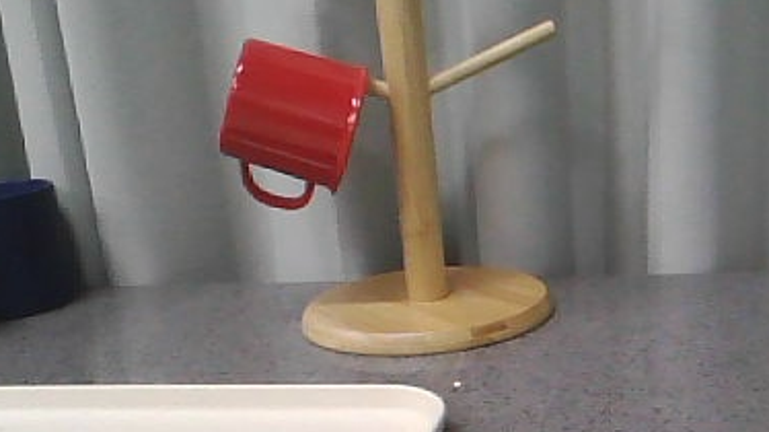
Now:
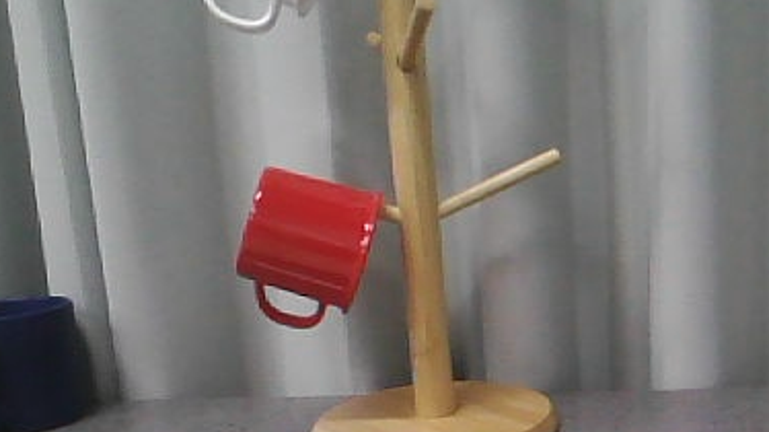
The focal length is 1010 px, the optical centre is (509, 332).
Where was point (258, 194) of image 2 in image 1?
[239, 67]
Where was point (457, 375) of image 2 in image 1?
[450, 260]
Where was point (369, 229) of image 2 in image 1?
[356, 105]
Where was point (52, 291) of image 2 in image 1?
[33, 173]
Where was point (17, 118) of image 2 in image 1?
out of view
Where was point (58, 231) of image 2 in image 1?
[36, 111]
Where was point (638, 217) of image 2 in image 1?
[636, 95]
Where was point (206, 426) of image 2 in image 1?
[195, 311]
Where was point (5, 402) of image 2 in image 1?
out of view
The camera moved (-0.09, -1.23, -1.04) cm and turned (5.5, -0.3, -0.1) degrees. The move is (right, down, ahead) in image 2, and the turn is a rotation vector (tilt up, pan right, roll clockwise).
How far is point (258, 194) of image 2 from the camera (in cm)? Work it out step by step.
In image 1: (239, 67)
Lens distortion: small
Corrected for the turn = (239, 67) rotated by (-5.5, 0.3, 0.1) degrees = (250, 168)
Shift in y = 168 - 194 = -26 px
Pixels from centre = 168 - 332 = -164 px
Depth = (focal length × move down - pixels from centre × move ahead) / shift = (1010 × (-1.23) - (-164) × (-1.04)) / (-26) = (-1242.3 - 170.56) / (-26) = -1412.86 / (-26) = 54.3 cm
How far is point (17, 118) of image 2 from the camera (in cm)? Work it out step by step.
In image 1: out of view, so can't triangulate
Depth by eye ≈ 74.3 cm
